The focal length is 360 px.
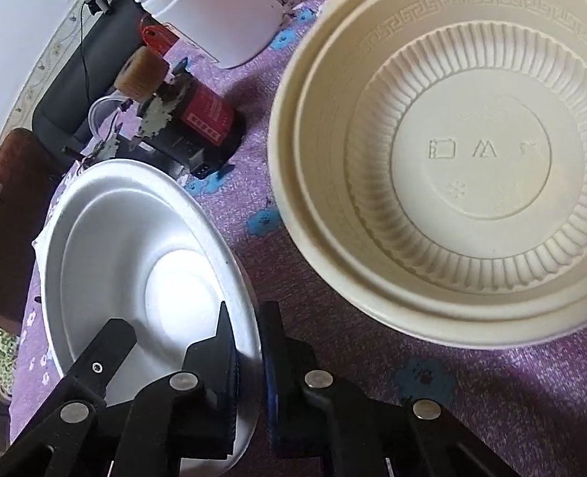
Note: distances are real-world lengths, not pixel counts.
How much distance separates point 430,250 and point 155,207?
107 millimetres

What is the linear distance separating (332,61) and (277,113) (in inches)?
1.32

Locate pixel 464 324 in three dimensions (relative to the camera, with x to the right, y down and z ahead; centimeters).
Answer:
(4.0, 2.0, 7.5)

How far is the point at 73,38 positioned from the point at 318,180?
5.309ft

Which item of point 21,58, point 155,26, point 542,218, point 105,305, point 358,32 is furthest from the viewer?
point 21,58

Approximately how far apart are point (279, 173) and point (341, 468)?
90 millimetres

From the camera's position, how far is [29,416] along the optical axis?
0.973 ft

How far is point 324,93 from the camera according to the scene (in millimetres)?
130

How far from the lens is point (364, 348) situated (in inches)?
5.03

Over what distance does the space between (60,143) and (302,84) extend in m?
1.537

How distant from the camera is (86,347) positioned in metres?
0.143

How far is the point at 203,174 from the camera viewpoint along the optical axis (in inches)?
9.04

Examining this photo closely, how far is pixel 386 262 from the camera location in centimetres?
11.2

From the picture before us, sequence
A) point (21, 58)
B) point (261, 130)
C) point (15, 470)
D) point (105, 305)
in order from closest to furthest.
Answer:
1. point (15, 470)
2. point (105, 305)
3. point (261, 130)
4. point (21, 58)

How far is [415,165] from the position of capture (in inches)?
5.41

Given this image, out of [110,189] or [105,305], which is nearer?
[110,189]

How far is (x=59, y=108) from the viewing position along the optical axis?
1.163 metres

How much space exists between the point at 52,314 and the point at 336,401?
0.149m

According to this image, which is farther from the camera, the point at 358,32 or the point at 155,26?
the point at 155,26

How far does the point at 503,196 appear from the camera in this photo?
0.113 m

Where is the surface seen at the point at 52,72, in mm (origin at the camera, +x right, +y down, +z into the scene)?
(-1084, -762, 1218)

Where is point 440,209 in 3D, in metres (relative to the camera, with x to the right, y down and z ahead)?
(0.056, -0.010, 0.126)

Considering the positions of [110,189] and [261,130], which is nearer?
[110,189]
